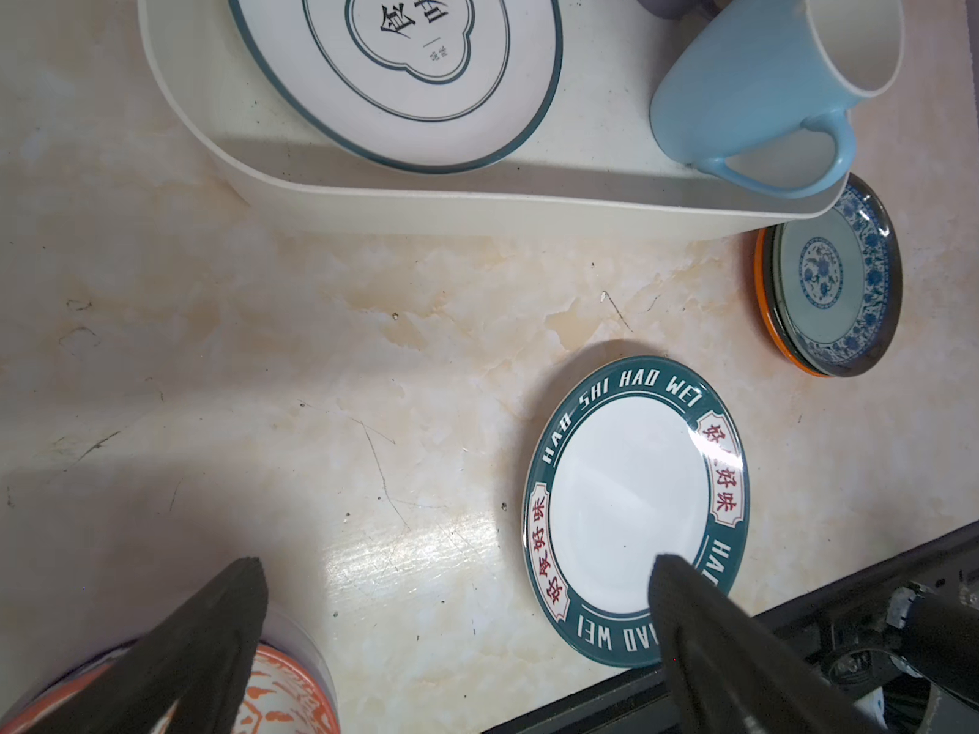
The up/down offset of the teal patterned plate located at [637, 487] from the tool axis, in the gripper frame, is 0.114 m down.
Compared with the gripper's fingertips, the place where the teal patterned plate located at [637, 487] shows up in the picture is higher.
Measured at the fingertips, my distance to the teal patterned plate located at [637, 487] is 0.228 m.
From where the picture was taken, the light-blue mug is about 0.212 m away.
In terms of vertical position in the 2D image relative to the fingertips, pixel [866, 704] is further down.
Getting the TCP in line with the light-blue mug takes 0.171 m right and 0.114 m up.
